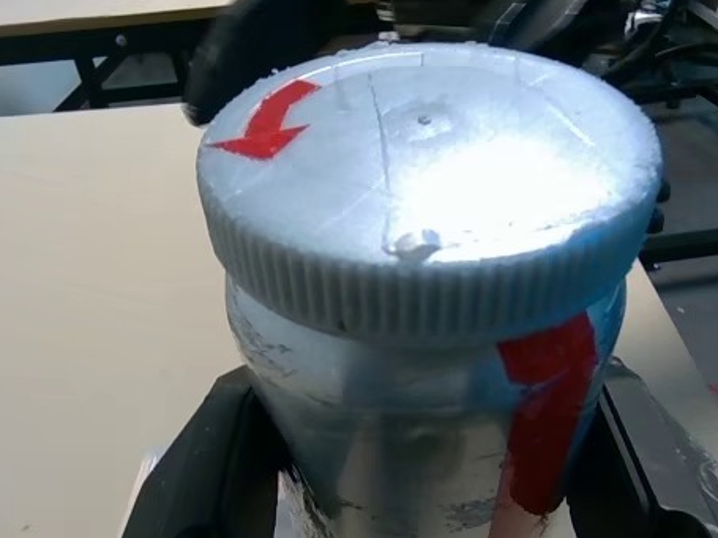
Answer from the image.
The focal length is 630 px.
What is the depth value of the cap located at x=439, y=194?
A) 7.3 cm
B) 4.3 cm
A
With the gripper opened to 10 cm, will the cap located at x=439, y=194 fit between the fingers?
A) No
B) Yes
B
